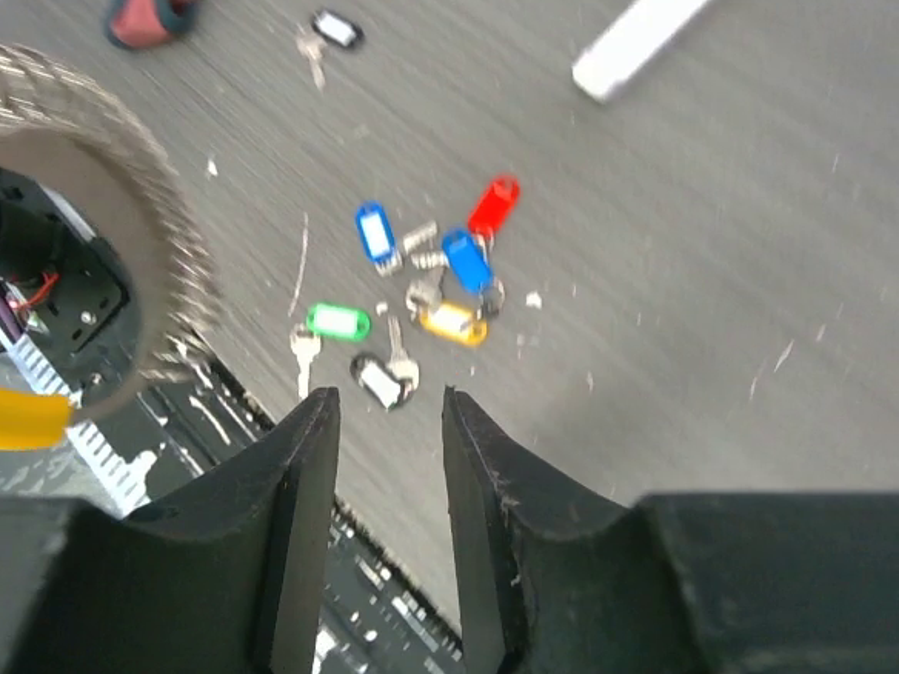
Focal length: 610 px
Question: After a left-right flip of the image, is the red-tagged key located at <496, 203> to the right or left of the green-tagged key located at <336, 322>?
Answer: left

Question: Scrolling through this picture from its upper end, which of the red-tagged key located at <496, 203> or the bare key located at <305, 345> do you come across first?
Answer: the red-tagged key

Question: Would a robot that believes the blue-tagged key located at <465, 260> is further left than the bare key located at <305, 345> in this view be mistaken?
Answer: yes

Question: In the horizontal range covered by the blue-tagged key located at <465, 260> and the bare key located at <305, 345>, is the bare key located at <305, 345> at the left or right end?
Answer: left

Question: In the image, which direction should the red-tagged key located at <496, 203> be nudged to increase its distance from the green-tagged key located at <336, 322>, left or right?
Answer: right

